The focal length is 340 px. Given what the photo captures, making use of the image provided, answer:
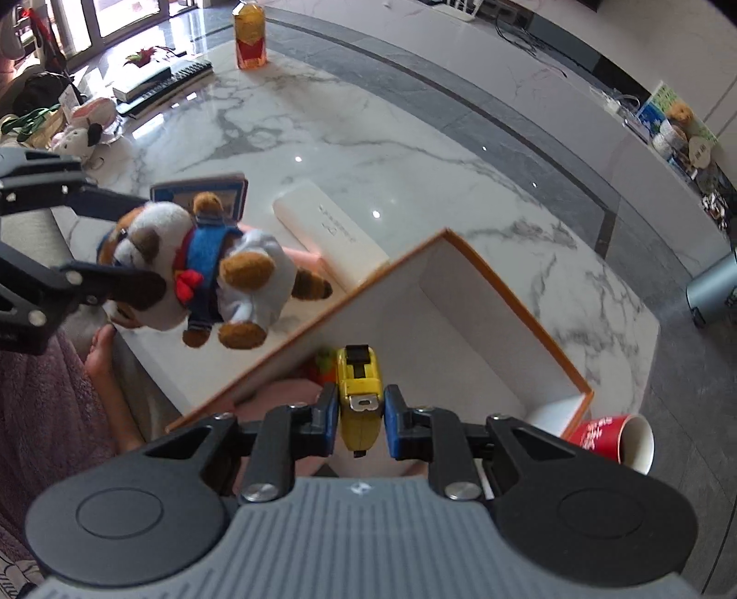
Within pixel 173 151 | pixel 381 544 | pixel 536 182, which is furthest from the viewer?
pixel 536 182

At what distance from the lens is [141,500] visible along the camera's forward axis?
0.155 feet

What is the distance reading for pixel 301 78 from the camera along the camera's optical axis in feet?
1.861

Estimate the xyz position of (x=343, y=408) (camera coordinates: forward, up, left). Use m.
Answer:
(0.120, -0.035, 0.008)

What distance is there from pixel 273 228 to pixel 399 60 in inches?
59.86

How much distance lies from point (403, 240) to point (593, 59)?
5.395ft

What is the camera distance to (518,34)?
1.187 m

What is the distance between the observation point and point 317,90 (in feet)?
1.816

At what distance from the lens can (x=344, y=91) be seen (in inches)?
22.12

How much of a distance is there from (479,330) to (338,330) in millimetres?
149

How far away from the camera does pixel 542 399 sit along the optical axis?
0.327m

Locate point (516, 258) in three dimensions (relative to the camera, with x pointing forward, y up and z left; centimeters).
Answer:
(45.3, 7.2, -21.4)

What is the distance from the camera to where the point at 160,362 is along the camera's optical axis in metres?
0.328

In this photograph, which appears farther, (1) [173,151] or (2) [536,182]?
(2) [536,182]

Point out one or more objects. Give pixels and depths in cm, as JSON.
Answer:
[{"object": "long white box", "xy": [332, 235], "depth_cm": 38.9}, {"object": "marble table", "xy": [368, 138], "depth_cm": 50.9}, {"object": "yellow tape measure", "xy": [360, 392], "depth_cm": 12.1}, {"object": "bottle", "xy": [249, 34], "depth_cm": 49.0}]

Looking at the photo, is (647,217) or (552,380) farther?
(647,217)

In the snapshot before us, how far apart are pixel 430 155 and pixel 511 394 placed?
0.381 meters

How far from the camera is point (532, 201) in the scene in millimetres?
512
